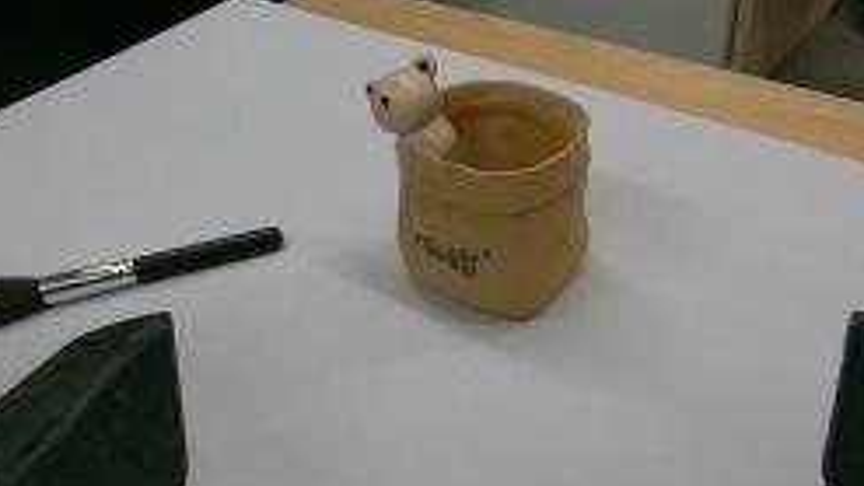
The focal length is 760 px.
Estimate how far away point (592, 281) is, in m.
0.344
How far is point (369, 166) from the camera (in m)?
0.434
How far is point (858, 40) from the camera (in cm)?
170.2
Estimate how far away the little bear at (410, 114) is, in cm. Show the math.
Real span ~ 3.0 cm
Endpoints: (398, 67), (418, 145)
Span in the image = sqrt((418 - 398)**2 + (145 - 67)**2) = 81 px
Distance = focal length * real span / span in the image = 760 * 3.0 / 81 = 28.1 cm
